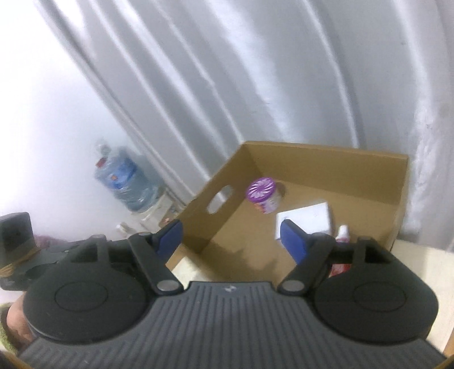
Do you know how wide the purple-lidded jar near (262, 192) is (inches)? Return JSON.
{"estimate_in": 3.2}
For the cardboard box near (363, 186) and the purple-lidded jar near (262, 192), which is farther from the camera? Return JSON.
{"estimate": "purple-lidded jar"}
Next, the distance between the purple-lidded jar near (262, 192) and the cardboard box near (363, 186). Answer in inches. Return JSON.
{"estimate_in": 8.6}
